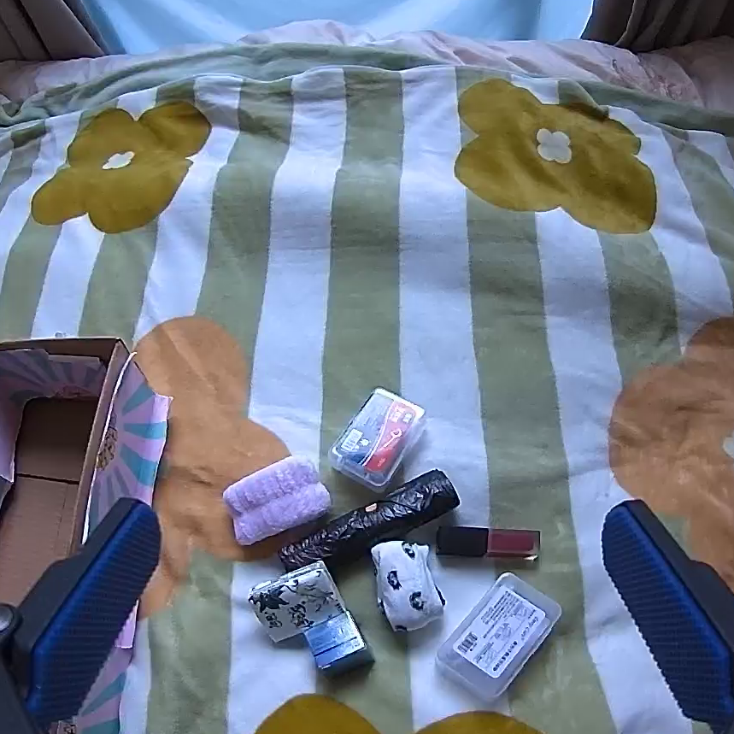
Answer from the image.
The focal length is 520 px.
Suppose I mirror this picture across its vertical axis. Would the red lipstick then appear on the left or right?

left

If x increases rightward in the image, is the image x of the patterned packet @ (x=297, y=600) minus the image x of the red lipstick positive or negative?

negative

Would a hand coming straight in from the left edge of the frame pass the pink towel roll @ (x=277, y=502)'s horizontal position before reaching the white patterned sock @ (x=407, y=584)'s?

yes

Knock the pink towel roll @ (x=277, y=502) into the white patterned sock @ (x=407, y=584): which way does the white patterned sock @ (x=407, y=584) go on camera, right or left?

right

